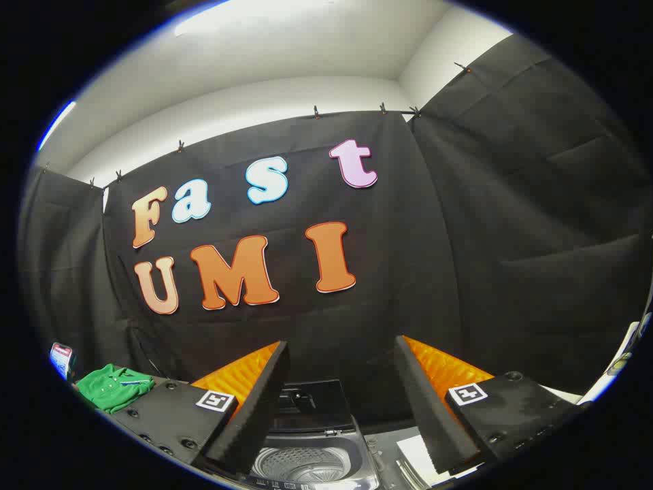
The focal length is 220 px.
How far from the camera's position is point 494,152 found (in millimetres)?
606

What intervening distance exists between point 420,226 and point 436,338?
0.584 meters

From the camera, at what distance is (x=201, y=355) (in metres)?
0.881

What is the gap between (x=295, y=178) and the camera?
3.262 ft

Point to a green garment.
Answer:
(113, 386)

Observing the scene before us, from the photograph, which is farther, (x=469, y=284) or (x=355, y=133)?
(x=355, y=133)

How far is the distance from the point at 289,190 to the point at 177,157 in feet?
2.880

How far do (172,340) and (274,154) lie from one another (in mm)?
1272

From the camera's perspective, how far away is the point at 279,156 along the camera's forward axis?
3.378 ft

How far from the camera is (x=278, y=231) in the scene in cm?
93.4

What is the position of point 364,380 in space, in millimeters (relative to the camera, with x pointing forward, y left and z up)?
(825, -166, -706)

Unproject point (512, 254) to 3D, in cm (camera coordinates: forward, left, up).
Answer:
(59.4, -66.4, -3.2)

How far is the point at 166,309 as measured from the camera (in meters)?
0.909

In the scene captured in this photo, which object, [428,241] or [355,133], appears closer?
[428,241]

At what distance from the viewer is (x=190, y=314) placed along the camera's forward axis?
0.894 metres

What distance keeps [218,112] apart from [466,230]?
1728mm

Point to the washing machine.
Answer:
(307, 463)

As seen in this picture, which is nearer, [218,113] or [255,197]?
[255,197]

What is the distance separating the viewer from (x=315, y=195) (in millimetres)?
971
